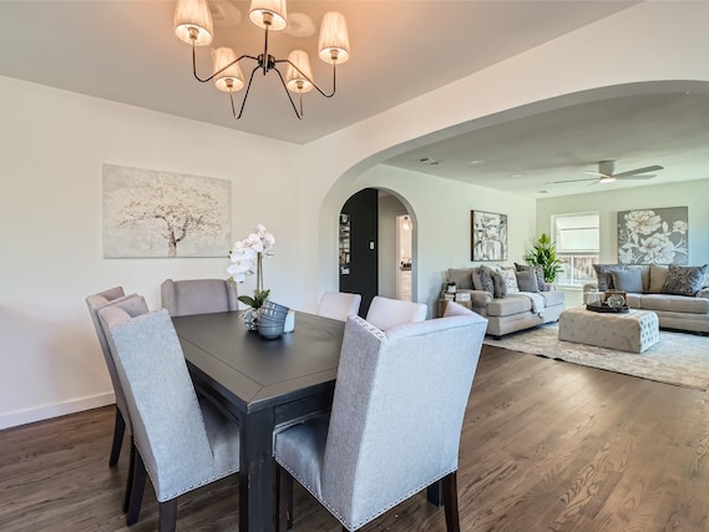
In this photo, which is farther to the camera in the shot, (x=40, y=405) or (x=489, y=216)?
(x=489, y=216)

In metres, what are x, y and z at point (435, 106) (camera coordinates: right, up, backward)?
(0.60, 1.17, -2.64)

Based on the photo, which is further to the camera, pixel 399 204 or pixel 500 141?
pixel 399 204

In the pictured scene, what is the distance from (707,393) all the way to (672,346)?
5.57ft

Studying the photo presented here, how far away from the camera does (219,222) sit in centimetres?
345

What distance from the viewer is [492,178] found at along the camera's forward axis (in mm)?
5732

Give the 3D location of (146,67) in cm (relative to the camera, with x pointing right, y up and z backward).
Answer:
(-134, 128, -240)

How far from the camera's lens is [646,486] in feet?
5.83

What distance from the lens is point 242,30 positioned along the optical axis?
202 cm

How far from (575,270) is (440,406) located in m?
7.39

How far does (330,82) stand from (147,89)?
134 cm

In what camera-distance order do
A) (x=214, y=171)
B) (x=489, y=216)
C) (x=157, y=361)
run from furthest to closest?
(x=489, y=216) → (x=214, y=171) → (x=157, y=361)

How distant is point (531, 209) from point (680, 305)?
3.23 m

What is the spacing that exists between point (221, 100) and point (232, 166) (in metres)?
0.76

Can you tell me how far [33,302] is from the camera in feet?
8.82

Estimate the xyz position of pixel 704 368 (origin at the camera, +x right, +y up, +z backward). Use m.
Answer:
(3.50, -1.02, -3.52)

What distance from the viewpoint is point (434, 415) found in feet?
3.99

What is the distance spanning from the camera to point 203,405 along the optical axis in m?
1.69

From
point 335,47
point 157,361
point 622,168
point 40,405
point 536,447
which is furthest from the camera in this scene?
point 622,168

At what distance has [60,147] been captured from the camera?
274 cm

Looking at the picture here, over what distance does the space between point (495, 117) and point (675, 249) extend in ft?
19.1

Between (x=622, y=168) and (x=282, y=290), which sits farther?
(x=622, y=168)

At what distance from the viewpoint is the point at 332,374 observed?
131 centimetres
